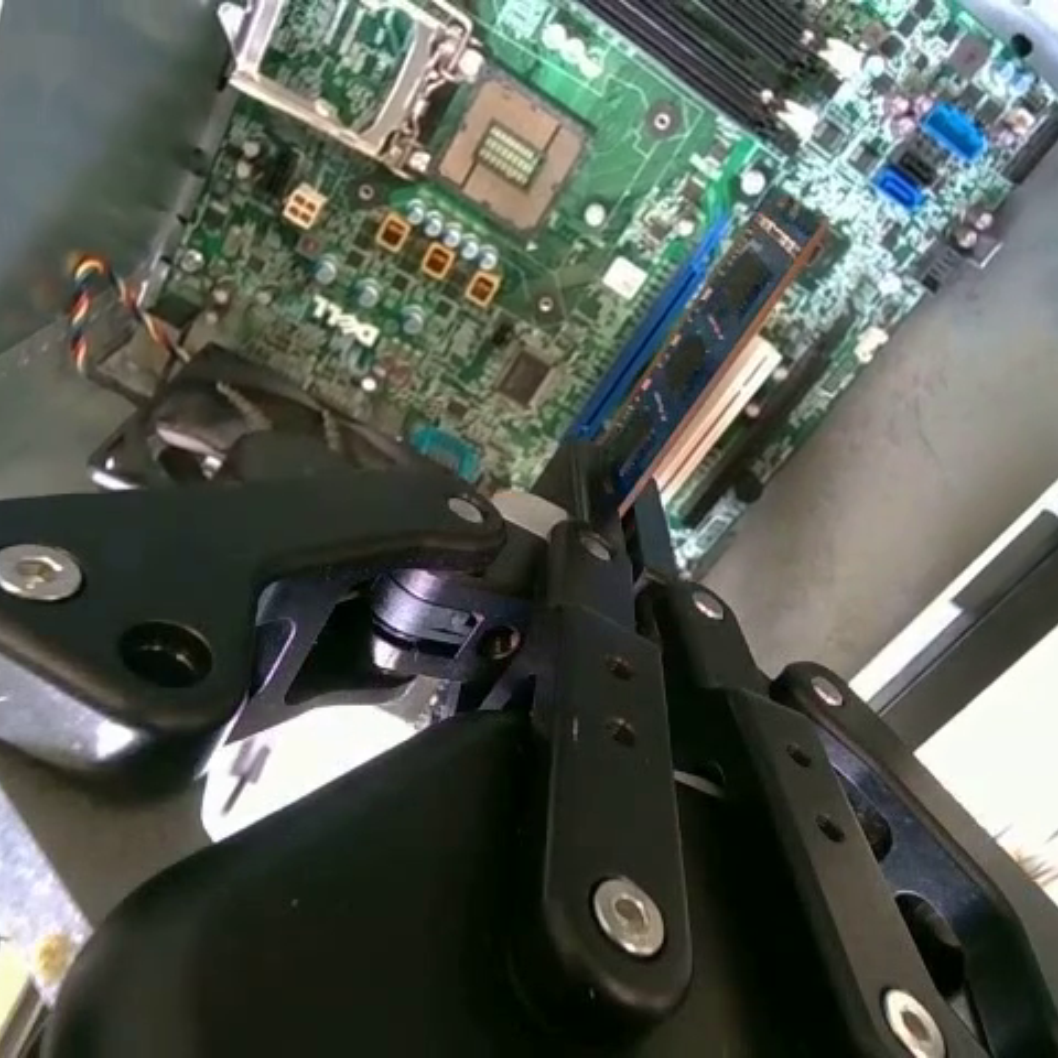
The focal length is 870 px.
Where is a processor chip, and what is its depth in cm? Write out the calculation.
Pixel: (512, 153)
Edge pixels: (481, 203), (542, 101)
Apparent size = √((542 − 481)² + (203 − 101)²) = 119 px
True size ≈ 3.9 cm
Distance = focal length × true size / apparent size = 870 × 3.9 / 119 = 28.5 cm
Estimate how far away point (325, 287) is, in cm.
32.4
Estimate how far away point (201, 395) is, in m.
0.259
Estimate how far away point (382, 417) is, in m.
0.351
